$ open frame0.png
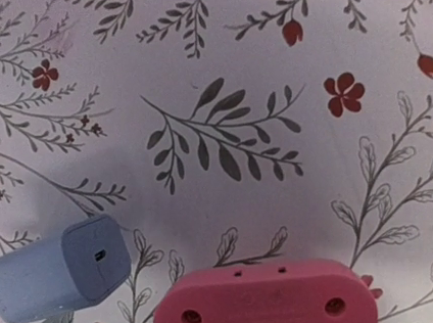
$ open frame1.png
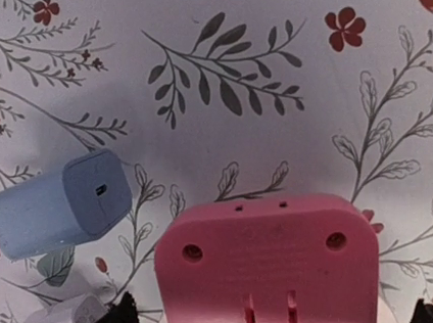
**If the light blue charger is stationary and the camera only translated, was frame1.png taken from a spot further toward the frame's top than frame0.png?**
no

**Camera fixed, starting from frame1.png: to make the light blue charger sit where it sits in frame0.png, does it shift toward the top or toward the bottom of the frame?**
toward the bottom

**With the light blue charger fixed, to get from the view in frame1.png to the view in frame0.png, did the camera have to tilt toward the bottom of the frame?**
no

